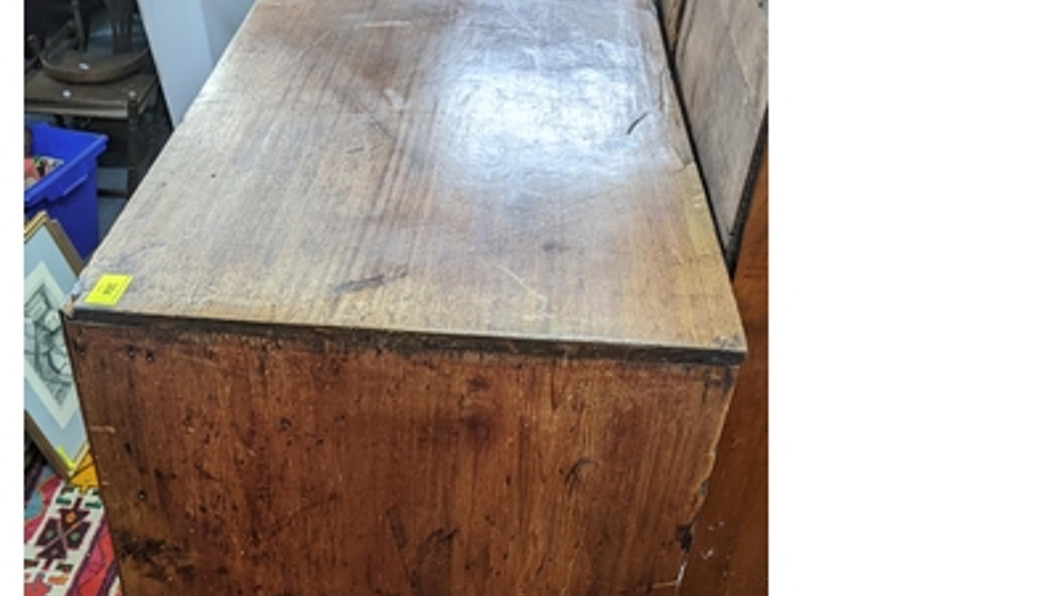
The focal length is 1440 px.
- What distance separates the blue plastic crate from the camera? [feet] Digits only.
= 8.5
